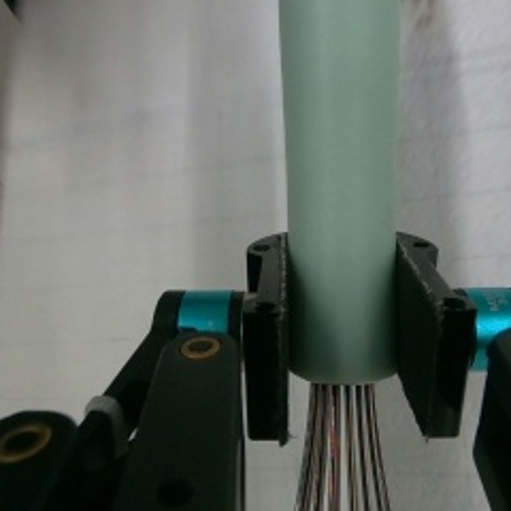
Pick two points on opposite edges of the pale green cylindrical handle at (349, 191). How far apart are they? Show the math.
True size ≈ 1.9 cm
Endpoints: (290, 191), (392, 191)
Size in pixels = 392 - 290 = 102 px
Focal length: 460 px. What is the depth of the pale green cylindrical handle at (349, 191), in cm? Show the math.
Depth = focal length * true size / size in pixels = 460 * 1.9 / 102 = 8.6 cm
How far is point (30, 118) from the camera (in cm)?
19.1
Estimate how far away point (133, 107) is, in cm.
17.8
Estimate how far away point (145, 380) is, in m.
0.069
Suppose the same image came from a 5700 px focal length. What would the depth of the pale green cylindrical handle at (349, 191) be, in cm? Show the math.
Depth = focal length * true size / size in pixels = 5700 * 1.9 / 102 = 106.2 cm
